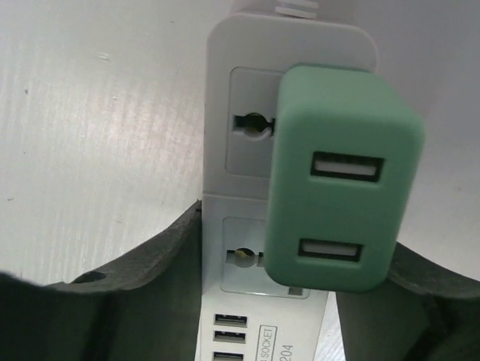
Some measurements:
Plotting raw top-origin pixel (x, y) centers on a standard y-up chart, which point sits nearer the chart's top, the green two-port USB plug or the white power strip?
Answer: The green two-port USB plug.
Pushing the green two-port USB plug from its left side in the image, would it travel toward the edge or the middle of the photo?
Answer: The edge.
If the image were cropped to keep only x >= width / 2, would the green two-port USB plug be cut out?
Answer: No.
